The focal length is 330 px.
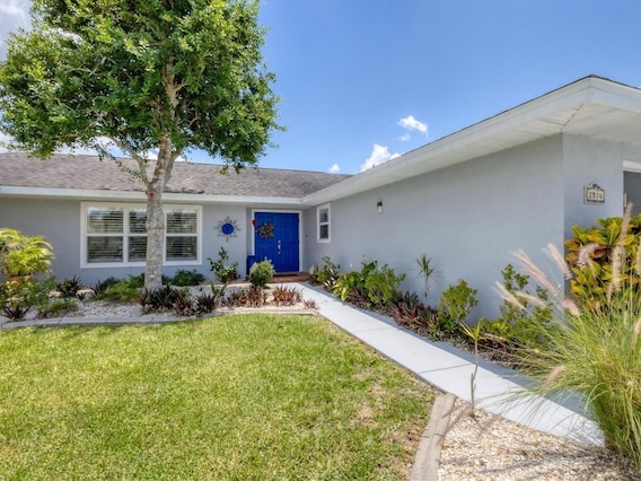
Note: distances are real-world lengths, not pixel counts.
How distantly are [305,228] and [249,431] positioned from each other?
36.3 feet

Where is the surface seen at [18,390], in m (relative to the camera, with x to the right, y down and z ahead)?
(-3.38, 1.68, 3.75)

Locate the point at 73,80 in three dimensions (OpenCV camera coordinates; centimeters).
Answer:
(-487, -316, 661)

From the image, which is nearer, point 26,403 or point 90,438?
point 90,438

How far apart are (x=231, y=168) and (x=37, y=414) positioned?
12.1 m

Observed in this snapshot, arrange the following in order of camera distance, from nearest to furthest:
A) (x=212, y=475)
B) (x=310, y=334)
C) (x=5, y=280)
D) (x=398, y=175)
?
1. (x=212, y=475)
2. (x=310, y=334)
3. (x=398, y=175)
4. (x=5, y=280)

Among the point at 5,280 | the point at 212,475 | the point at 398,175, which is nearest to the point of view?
the point at 212,475

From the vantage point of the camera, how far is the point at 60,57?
22.0ft

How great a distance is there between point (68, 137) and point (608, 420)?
9.79m

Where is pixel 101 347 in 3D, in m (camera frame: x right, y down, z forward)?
(-3.36, 1.64, 5.10)

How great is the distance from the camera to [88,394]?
365 cm

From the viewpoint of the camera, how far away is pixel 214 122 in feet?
25.5

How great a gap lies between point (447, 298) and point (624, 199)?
9.97 ft

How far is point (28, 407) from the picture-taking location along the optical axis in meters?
3.40

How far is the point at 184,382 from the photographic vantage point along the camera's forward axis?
3.89 m

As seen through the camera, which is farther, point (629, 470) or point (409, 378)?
point (409, 378)

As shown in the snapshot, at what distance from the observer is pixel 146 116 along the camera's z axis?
7.07 metres

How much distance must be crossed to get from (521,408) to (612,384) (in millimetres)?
1481

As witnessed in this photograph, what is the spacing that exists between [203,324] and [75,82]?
5431 millimetres

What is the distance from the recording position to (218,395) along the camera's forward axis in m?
3.56

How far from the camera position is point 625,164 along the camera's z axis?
486cm

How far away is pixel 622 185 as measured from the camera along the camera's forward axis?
4.71m

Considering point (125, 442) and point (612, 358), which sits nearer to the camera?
point (612, 358)
